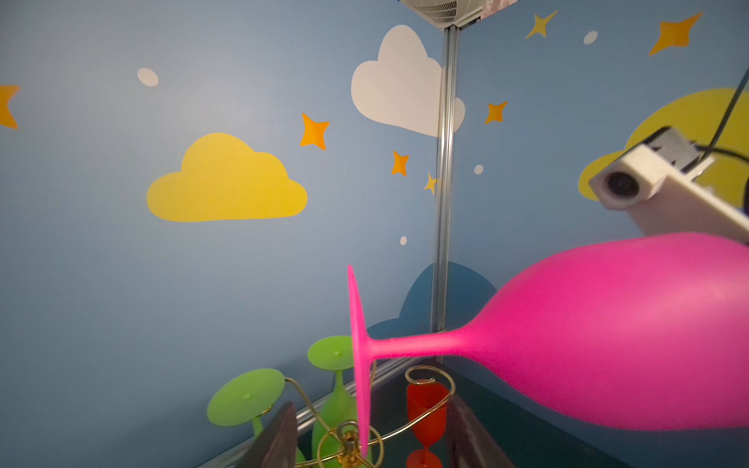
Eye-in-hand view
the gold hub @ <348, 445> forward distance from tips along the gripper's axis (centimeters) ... 6.9
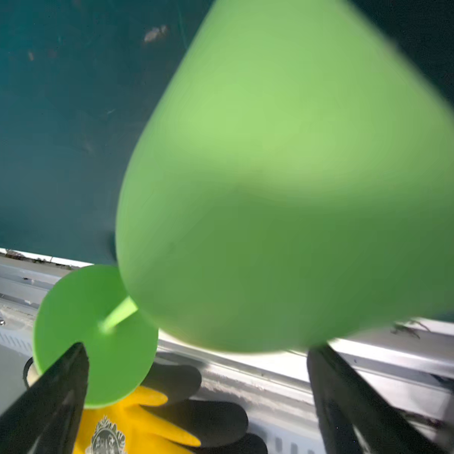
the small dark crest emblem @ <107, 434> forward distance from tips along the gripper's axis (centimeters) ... 4.8
